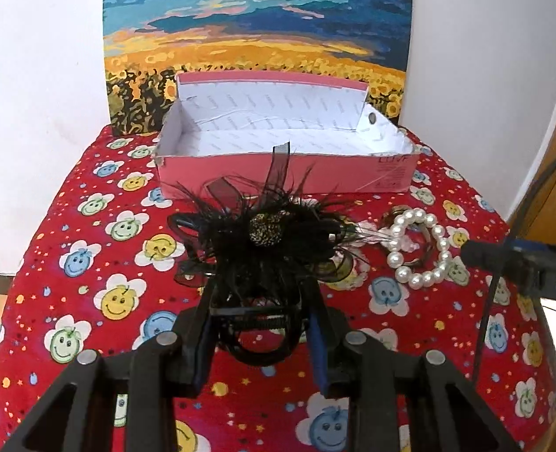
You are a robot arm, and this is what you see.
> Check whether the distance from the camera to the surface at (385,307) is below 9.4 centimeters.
no
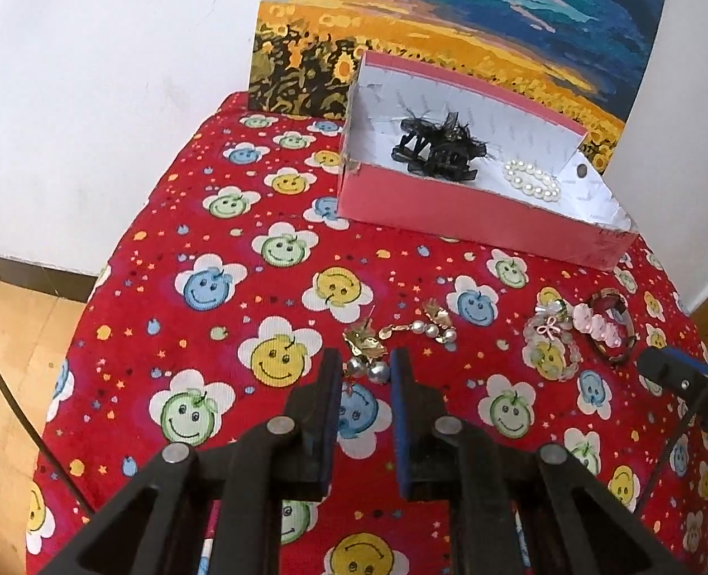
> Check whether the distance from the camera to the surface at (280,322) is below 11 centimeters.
no
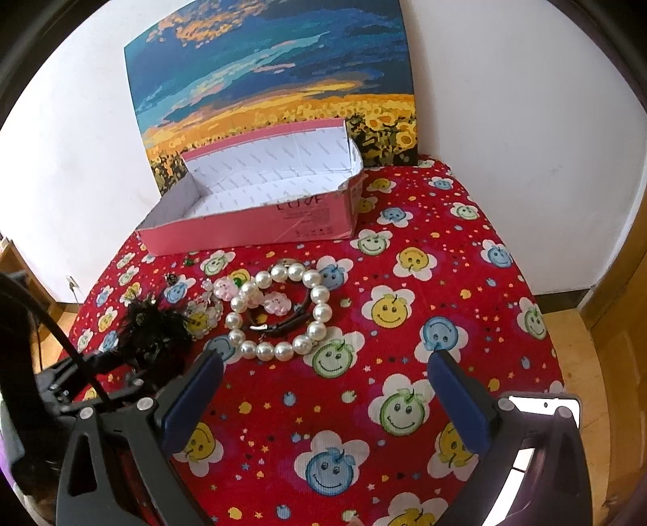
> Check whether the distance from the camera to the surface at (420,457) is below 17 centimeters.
yes
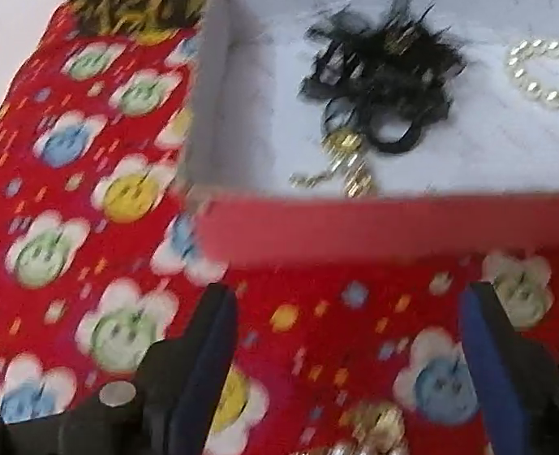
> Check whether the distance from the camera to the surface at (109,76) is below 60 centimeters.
yes
